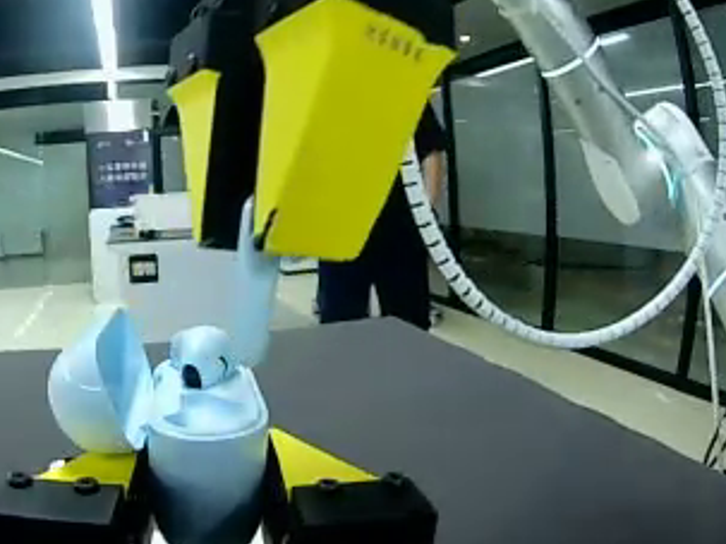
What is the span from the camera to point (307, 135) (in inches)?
2.68

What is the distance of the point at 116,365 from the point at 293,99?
0.217 feet

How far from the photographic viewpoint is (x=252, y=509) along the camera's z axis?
0.100 metres

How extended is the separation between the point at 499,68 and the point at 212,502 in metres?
3.620

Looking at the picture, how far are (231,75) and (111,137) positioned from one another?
4339 millimetres

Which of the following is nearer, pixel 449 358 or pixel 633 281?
pixel 449 358

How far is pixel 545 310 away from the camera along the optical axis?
9.781ft

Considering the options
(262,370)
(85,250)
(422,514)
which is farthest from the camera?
(85,250)

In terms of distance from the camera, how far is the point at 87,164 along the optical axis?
3693mm

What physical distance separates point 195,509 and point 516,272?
11.311 feet

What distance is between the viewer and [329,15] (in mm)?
60

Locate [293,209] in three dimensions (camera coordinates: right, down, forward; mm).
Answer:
(-10, -9, 73)

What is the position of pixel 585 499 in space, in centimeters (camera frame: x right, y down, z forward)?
(17.4, 16.2, 32.0)

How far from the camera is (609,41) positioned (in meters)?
2.483

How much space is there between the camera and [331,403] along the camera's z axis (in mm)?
509

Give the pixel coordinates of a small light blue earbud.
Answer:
[204, 360]

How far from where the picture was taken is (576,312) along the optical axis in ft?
9.301

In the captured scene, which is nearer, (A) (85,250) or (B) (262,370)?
(B) (262,370)
